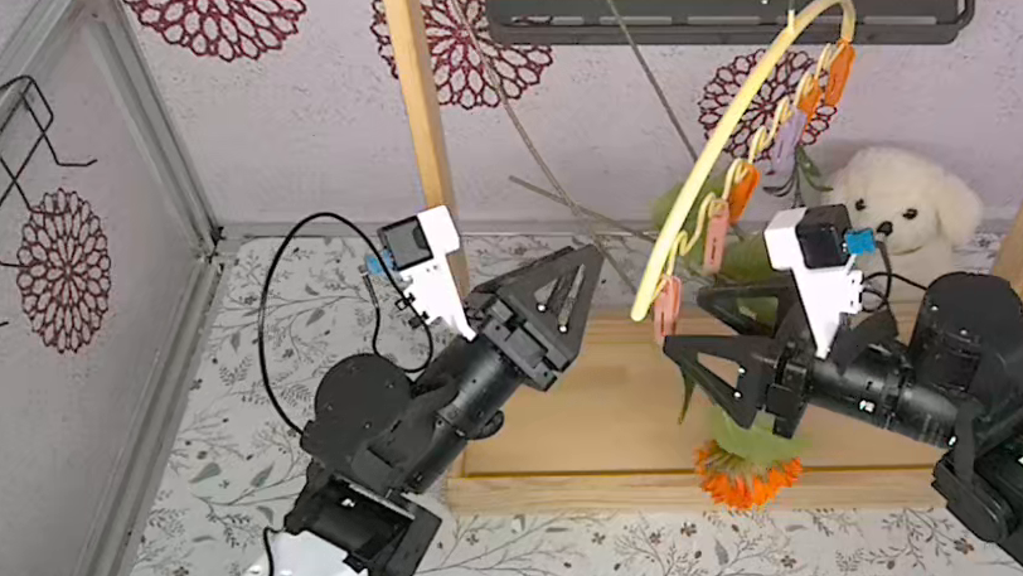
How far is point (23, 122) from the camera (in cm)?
85.6
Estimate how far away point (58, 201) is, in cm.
96.6
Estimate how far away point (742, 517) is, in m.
0.971
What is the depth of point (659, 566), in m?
0.942
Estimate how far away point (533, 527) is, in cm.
97.0
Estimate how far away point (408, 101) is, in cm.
68.4
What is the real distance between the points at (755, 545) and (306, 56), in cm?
73.8
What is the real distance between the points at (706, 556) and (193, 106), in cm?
80.0
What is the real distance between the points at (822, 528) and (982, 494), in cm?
44.0
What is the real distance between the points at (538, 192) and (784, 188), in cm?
28.6
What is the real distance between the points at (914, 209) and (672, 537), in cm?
43.3
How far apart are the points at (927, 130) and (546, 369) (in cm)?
75.6
